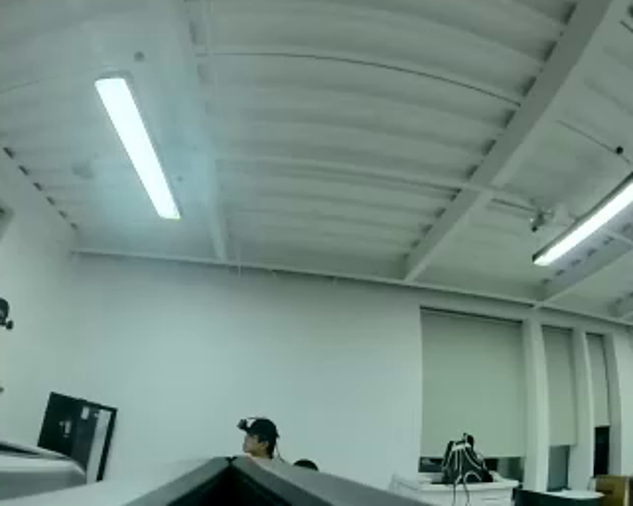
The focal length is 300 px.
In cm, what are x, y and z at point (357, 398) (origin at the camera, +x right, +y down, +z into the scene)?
(43.7, 133.4, 261.7)

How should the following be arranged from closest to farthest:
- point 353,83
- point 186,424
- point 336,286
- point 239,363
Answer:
point 353,83
point 186,424
point 239,363
point 336,286

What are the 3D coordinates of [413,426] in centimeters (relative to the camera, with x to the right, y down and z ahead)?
(99.5, 158.3, 256.9)

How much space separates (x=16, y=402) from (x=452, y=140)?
433.5 cm

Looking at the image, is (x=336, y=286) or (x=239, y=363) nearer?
(x=239, y=363)

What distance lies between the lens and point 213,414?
2.265 metres

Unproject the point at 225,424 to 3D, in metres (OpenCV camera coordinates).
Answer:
(-0.747, 1.507, 2.242)

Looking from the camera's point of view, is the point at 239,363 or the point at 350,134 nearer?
the point at 350,134

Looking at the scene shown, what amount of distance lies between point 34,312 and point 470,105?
162.32 inches

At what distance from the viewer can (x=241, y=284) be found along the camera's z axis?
3.046 m

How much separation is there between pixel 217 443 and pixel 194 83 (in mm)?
2710

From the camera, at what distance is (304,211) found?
2.448 metres

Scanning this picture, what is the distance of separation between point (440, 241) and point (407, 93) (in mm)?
1195

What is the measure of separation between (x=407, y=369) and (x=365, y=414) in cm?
63.9

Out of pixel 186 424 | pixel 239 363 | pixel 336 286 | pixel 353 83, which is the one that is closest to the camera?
pixel 353 83

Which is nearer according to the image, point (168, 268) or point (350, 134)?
point (350, 134)

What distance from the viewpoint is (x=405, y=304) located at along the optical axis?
328.7cm

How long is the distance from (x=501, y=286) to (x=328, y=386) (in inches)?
83.57

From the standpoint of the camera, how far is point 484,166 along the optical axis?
77.14 inches

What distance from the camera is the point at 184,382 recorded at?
2.359 metres

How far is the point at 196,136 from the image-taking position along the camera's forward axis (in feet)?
5.793

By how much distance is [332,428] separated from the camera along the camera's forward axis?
241.8 centimetres

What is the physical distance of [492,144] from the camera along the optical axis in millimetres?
1853
